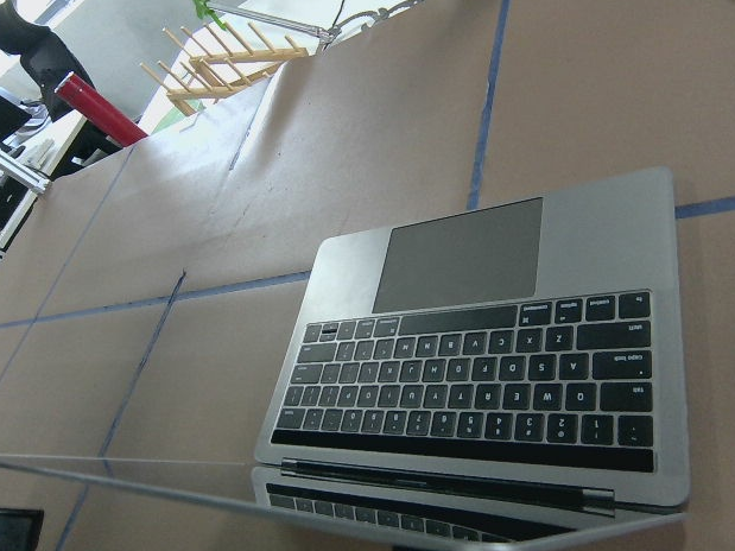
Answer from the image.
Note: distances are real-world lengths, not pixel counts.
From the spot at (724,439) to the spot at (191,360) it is 18.8 in.
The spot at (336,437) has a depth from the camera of 15.7 in.
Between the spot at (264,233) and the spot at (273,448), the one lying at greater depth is the spot at (264,233).
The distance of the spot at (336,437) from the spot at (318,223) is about 9.7 in.
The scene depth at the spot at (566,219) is 15.1 in.
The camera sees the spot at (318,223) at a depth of 22.6 in.
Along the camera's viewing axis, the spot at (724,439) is 10.5 in out.
